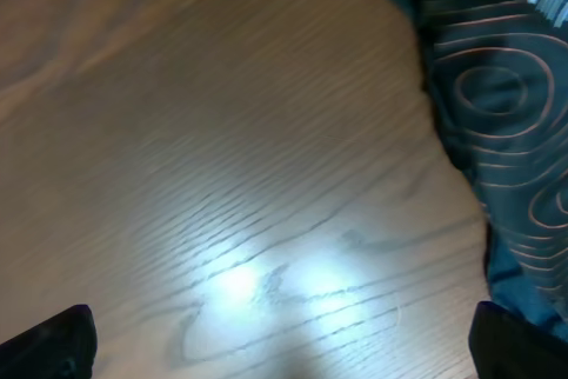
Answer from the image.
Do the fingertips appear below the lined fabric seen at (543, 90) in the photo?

Yes.

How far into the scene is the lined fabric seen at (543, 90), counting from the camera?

I'd say 21.8 cm.

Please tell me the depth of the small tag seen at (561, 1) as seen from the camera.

That's 19.1 cm.

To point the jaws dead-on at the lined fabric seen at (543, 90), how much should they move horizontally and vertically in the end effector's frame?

Go 15.1 cm to the right and 3.6 cm up.

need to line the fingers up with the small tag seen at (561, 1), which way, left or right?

Right, I think.

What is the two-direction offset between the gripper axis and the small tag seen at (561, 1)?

To line the gripper up with the small tag seen at (561, 1) in its own frame, it should move 14.1 cm to the right and 8.1 cm up.

